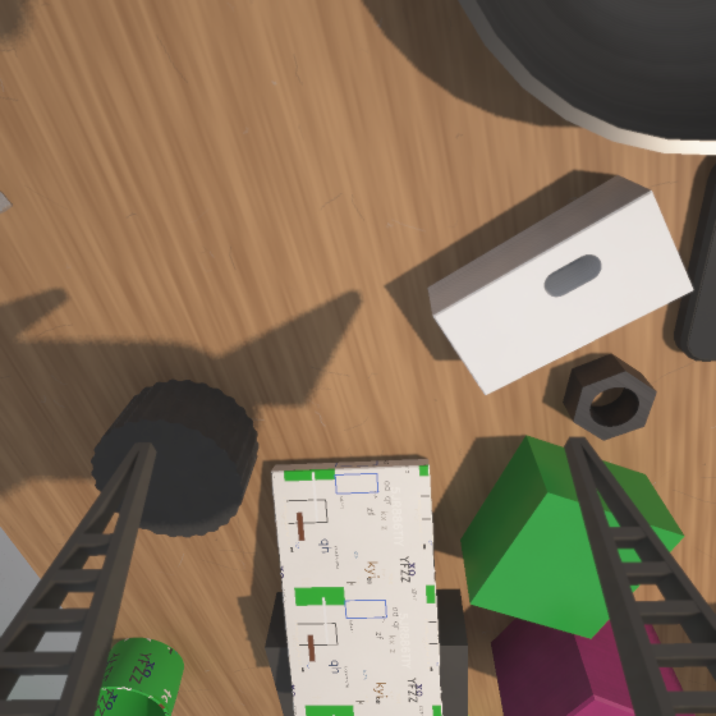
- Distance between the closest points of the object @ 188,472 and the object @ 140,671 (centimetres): 11.2
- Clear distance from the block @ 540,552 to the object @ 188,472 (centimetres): 9.8
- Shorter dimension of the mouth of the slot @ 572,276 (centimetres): 0.8
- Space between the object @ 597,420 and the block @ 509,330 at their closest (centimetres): 2.2
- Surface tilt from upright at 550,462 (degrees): 0
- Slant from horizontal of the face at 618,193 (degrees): 90
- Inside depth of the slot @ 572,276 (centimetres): 1.6
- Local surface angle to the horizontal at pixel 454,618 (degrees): 90
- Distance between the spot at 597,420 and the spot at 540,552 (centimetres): 5.4
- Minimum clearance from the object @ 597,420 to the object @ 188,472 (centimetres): 12.2
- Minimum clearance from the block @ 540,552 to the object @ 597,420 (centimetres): 1.6
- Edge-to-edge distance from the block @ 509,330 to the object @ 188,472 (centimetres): 8.8
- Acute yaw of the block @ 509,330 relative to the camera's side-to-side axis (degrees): 34
